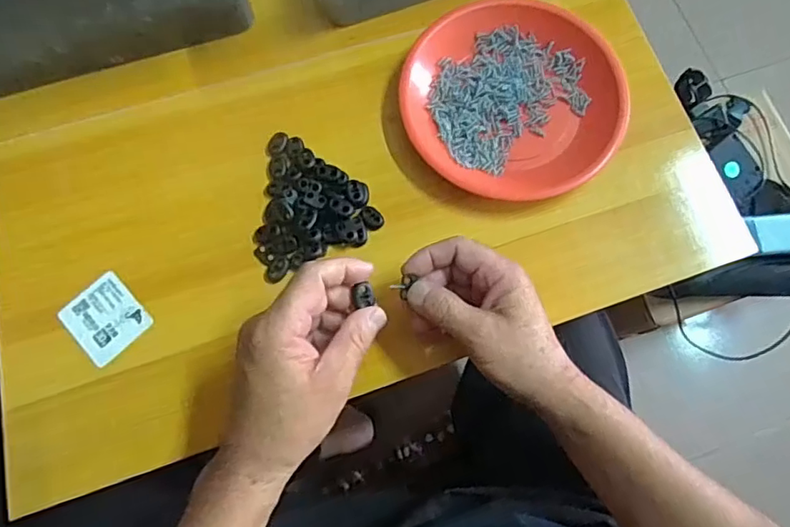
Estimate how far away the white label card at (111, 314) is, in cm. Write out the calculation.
Endpoints: (76, 343), (134, 295)
Real size ~ 5.8 cm
Size in the image = sqrt((134 - 76)**2 + (343 - 295)**2) = 75 px
Focal length ~ 540 px
Depth = focal length * real size / size in the image = 540 * 5.8 / 75 = 41.8 cm
